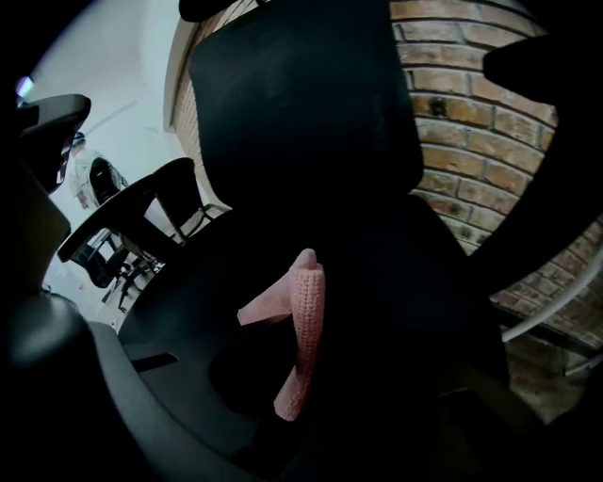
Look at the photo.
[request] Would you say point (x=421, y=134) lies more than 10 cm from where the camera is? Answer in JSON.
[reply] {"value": true}
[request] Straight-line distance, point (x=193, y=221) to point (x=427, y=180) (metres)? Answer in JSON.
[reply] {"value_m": 0.954}
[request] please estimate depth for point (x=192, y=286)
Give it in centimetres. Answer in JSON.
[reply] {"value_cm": 18.0}
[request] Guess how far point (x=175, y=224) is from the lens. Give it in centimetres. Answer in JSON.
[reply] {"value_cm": 47.8}
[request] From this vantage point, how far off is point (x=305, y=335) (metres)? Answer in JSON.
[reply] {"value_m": 0.084}
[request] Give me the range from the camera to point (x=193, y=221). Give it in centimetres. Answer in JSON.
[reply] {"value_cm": 63.0}
